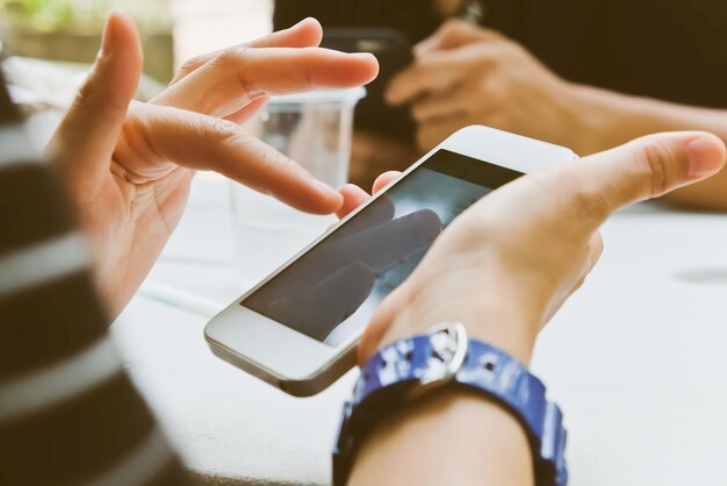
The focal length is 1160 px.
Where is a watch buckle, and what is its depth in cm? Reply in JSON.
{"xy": [447, 352], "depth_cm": 40.0}
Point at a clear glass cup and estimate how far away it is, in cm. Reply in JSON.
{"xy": [309, 148], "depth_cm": 71.1}
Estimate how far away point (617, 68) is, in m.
1.025
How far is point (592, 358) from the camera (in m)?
0.571
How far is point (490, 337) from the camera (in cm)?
41.3
